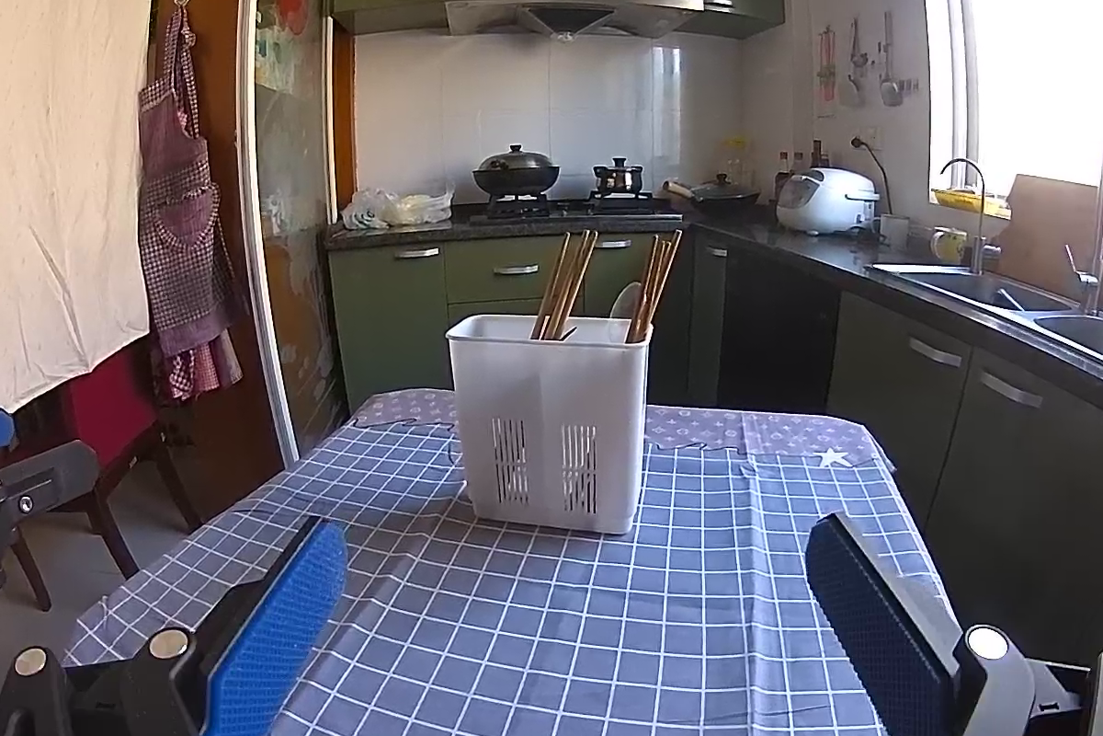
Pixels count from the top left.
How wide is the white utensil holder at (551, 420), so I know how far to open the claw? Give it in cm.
13.9 cm
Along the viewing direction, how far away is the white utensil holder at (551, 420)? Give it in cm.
40.4 cm
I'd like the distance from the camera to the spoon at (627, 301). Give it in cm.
42.6 cm
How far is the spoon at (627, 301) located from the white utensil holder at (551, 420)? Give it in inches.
4.2 in
